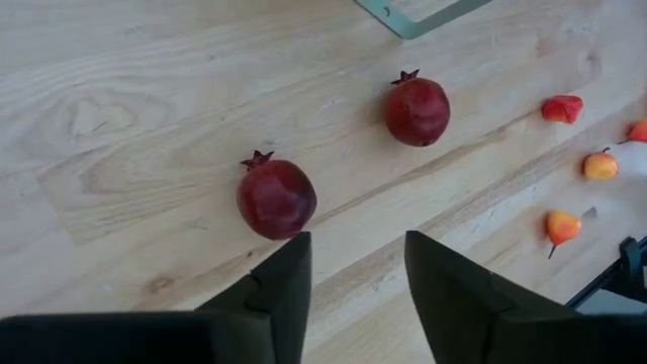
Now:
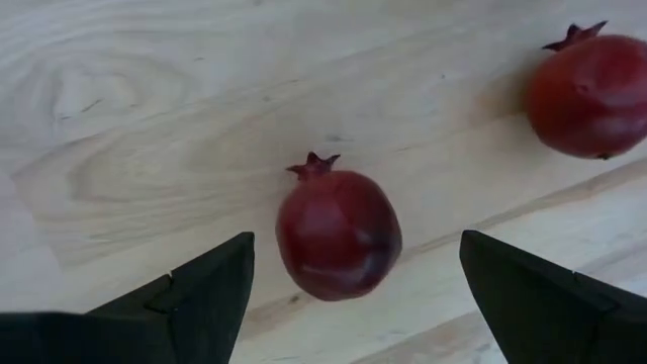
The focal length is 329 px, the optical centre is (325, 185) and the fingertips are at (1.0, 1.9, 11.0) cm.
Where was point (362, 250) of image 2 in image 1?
[294, 204]
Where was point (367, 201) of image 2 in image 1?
[294, 176]
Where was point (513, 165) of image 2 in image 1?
[383, 154]
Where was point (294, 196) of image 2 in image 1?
[248, 177]
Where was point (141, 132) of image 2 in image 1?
[135, 144]
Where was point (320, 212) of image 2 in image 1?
[266, 182]
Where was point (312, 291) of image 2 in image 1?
[265, 234]
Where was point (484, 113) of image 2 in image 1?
[361, 123]
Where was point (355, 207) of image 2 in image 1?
[288, 179]
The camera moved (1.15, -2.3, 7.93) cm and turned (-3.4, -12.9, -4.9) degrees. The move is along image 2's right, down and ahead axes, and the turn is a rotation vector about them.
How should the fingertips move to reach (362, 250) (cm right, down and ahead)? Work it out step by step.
Match in image 1: (294, 204)
Lens distortion: small
Corrected for the turn = (294, 204) rotated by (3.4, 12.9, 4.9) degrees = (368, 185)
Disparity in y = 185 - 250 = -65 px
Pixels from centre = 185 - 185 = 0 px
Depth = (focal length * move down - pixels from centre * move ahead) / disparity = (329 * (-2.3) - 0 * 7.93) / (-65) = (-756.7 - 0) / (-65) = -756.7 / (-65) = 11.6 cm
Right of the camera = (x - centre x) * depth / focal length = (362 - 325) * 11.6 / 329 = 1.3 cm
Down from the camera = (y - centre y) * depth / focal length = (250 - 185) * 11.6 / 329 = 2.3 cm
Offset = (right, down, depth) - fingertips = (1.3, 2.3, 11.6) - (1.0, 1.9, 11.0) = (0.3, 0.4, 0.6) cm
Would the fingertips close on that exact spot? yes
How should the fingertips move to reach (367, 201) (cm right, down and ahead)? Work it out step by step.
Match in image 1: (294, 176)
Lens distortion: small
Corrected for the turn = (294, 176) rotated by (3.4, 12.9, 4.9) degrees = (370, 157)
Disparity in y = 157 - 201 = -44 px
Pixels from centre = 157 - 185 = -28 px
Depth = (focal length * move down - pixels from centre * move ahead) / disparity = (329 * (-2.3) - (-28) * 7.93) / (-44) = (-756.7 - (-222.04)) / (-44) = -534.66 / (-44) = 12.2 cm
Right of the camera = (x - centre x) * depth / focal length = (367 - 325) * 12.2 / 329 = 1.6 cm
Down from the camera = (y - centre y) * depth / focal length = (201 - 185) * 12.2 / 329 = 0.6 cm
Offset = (right, down, depth) - fingertips = (1.6, 0.6, 12.2) - (1.0, 1.9, 11.0) = (0.6, -1.3, 1.2) cm
Would the fingertips close on that exact spot? no
